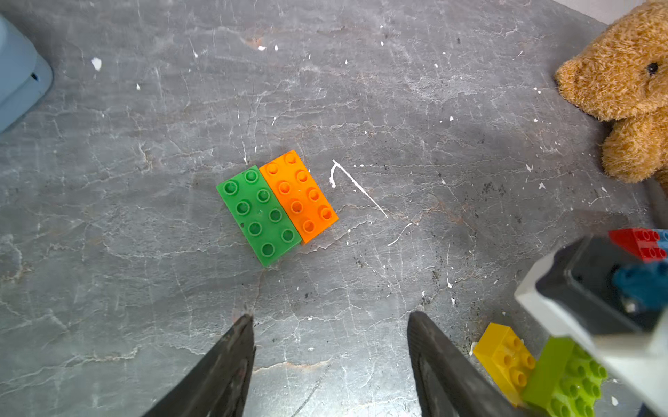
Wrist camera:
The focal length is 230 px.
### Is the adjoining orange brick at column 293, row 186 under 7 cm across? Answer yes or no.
Yes

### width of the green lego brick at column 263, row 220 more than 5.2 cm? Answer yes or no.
No

